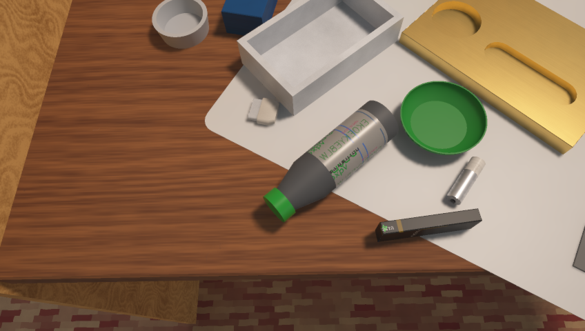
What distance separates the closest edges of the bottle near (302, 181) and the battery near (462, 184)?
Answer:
roughly 7.0cm
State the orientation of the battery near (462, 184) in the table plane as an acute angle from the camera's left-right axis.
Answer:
roughly 52°
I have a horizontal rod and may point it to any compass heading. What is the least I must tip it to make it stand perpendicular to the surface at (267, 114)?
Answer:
roughly 89°
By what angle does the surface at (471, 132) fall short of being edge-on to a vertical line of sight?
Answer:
roughly 50°
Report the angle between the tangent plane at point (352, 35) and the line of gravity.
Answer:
roughly 90°
